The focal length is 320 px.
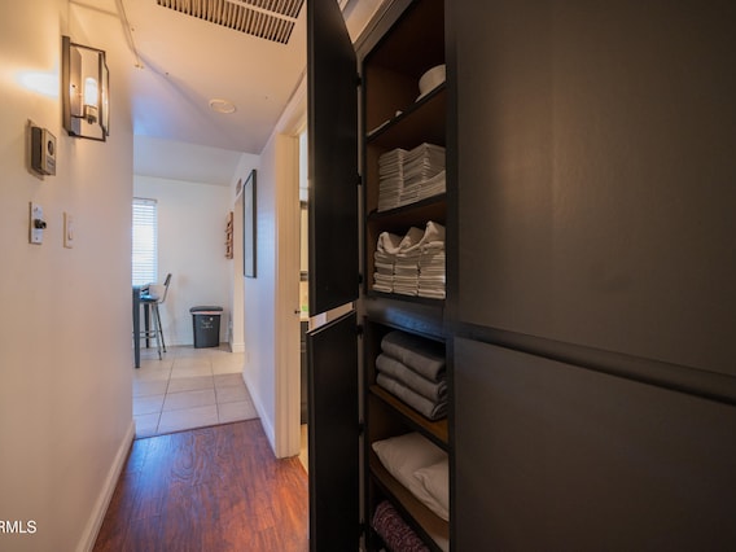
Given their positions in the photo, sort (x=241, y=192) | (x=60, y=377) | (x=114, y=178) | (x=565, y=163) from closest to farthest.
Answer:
1. (x=565, y=163)
2. (x=60, y=377)
3. (x=114, y=178)
4. (x=241, y=192)

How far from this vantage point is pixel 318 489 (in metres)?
0.87

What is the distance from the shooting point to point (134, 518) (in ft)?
5.06

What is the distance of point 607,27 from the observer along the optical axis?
1.66 ft

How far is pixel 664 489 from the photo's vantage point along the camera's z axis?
46 centimetres

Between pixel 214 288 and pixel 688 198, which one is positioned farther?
pixel 214 288

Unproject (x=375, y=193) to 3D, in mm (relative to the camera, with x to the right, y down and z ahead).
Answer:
(23, -312, 1196)

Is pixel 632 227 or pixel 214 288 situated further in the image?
pixel 214 288

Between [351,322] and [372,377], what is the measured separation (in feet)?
0.79

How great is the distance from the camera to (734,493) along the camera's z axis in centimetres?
40

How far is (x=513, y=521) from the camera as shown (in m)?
0.66

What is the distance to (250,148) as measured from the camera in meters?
2.58

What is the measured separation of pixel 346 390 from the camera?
1.08 meters

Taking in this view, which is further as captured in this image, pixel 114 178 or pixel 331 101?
pixel 114 178

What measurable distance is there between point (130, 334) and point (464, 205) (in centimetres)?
247

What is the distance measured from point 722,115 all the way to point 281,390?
221 cm

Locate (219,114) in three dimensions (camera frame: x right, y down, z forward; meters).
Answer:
(-0.97, -1.05, 2.02)

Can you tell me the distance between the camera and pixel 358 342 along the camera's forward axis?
1.22 m

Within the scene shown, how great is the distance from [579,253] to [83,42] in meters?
2.04

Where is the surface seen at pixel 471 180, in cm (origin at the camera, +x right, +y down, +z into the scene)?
(24, -22, 74)

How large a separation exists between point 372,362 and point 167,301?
15.6ft

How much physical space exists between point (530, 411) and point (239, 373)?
368cm

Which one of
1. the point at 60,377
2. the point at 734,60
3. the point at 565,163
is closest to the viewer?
the point at 734,60
